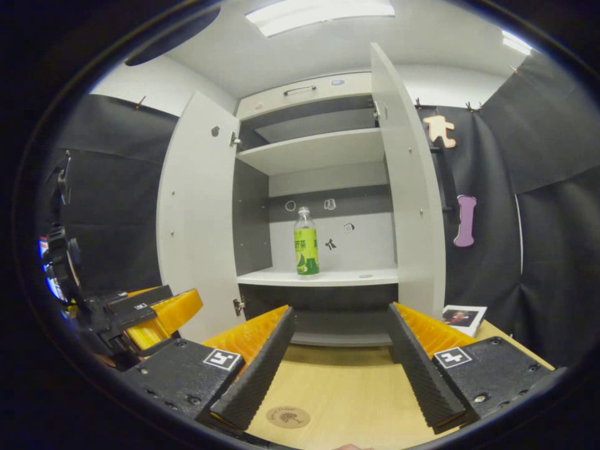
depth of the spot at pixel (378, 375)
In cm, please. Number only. 37.2
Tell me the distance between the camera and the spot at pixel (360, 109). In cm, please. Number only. 55.1
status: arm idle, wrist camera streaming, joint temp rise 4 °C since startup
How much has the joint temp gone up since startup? 4 °C
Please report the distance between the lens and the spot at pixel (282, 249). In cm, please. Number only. 84.5
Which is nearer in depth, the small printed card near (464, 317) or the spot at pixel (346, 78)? small printed card near (464, 317)
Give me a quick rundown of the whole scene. A white and grey cabinet stands with its two doors swung open, and a bottle with a green label sits on one of its shelves. In front is a light wood surface, with open black and orange gripper jaws in the foreground. Black sheeting covers the walls on both sides, and there are lights on the ceiling.
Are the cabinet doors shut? No, both doors are open.
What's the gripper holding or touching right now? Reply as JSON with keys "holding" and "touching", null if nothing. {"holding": null, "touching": null}
